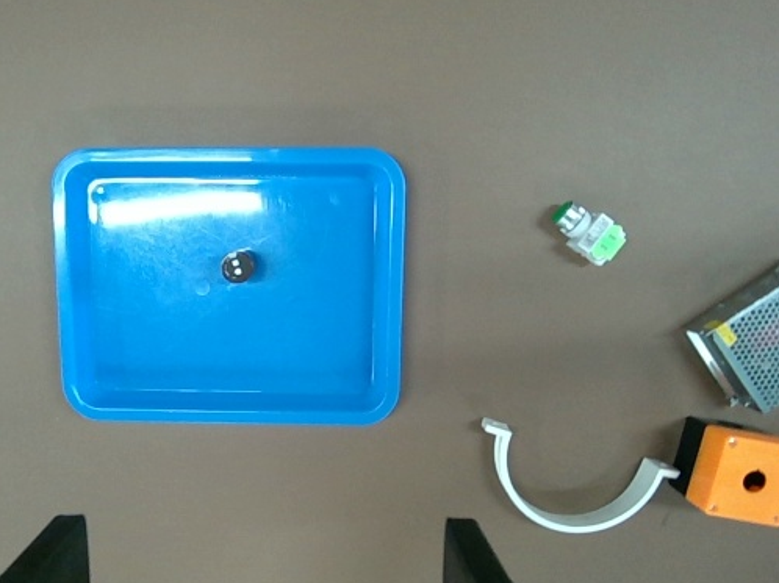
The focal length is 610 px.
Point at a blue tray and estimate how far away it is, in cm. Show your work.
Position in the image: (168, 341)
Opposite edges: (58, 286), (401, 286)
Apparent size = 401 - 58 = 343 px
True size ≈ 33.0 cm
Depth = focal length × true size / apparent size = 610 × 33.0 / 343 = 58.7 cm
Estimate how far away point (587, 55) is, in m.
0.560
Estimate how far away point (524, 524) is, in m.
0.632
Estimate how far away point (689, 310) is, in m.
0.593
